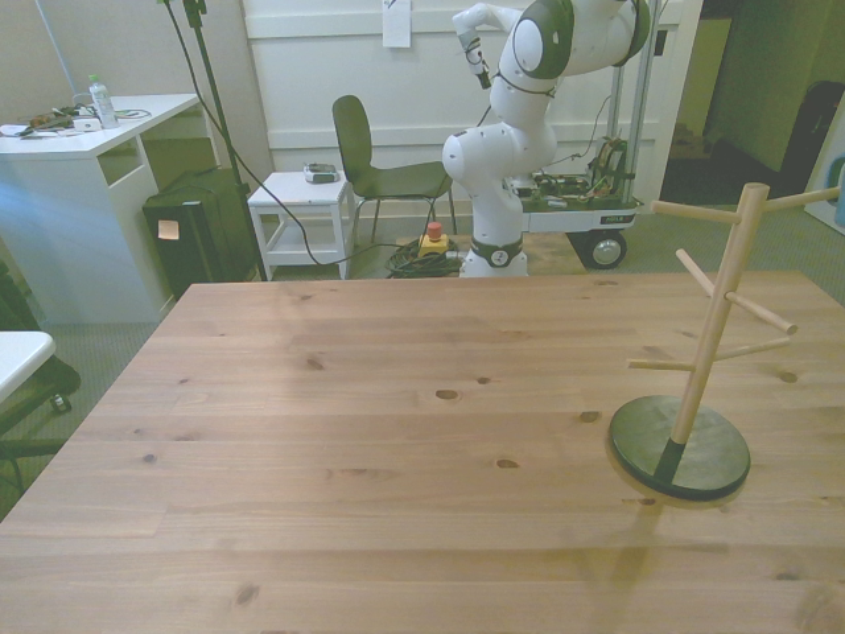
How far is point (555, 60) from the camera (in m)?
0.73
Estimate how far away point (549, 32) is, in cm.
71.0
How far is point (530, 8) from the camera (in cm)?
72.6
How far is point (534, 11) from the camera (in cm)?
71.8
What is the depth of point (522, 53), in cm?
75.2
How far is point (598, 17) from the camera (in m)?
0.72
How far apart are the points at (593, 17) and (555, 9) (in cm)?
5.9
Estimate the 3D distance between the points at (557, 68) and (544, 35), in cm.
5.3
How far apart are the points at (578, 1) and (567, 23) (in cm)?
3.4
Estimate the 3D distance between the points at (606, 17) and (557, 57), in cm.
8.7
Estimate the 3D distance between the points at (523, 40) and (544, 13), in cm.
4.4
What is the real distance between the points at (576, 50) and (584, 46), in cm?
1.3
